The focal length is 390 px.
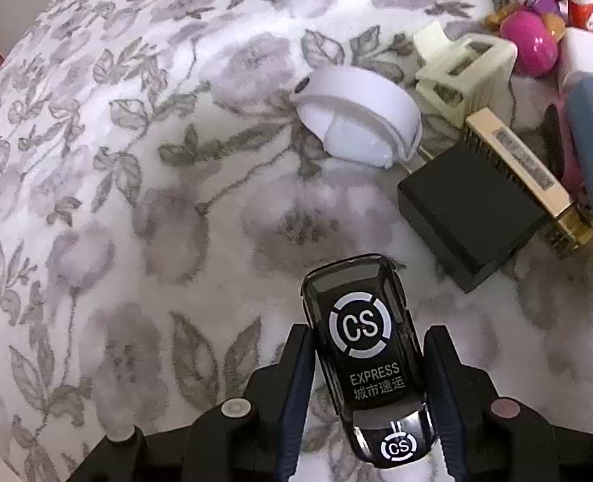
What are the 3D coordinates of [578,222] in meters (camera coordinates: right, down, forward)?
(0.119, -0.008, 0.133)

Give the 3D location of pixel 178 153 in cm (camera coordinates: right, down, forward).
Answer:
(-7.4, -5.3, 22.6)

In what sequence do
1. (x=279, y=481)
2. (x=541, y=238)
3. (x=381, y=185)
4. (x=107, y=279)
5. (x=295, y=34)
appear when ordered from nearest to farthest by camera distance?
(x=279, y=481) < (x=541, y=238) < (x=381, y=185) < (x=107, y=279) < (x=295, y=34)

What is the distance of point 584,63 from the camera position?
150 mm

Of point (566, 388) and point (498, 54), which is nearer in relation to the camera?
point (566, 388)

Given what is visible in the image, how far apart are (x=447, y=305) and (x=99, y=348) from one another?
7.34 inches

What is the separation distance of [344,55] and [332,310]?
0.176m

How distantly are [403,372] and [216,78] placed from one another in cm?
21.9

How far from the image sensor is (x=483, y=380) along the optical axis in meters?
0.081

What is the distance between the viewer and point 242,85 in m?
0.232

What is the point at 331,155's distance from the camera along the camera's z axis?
0.197m

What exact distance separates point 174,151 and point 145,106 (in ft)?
0.193

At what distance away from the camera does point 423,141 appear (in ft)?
0.610

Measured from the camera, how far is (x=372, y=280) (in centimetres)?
11.0

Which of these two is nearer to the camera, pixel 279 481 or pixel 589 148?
pixel 279 481

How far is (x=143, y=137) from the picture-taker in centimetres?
24.0

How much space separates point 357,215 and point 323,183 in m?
0.025

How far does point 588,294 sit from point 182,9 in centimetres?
37.0

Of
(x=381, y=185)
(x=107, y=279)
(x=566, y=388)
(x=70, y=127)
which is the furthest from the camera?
(x=70, y=127)

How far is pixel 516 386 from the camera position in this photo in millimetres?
135

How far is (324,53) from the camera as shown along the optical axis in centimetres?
22.5

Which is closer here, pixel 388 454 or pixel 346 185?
pixel 388 454

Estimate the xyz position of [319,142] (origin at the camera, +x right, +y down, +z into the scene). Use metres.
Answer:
(0.011, -0.052, 0.202)
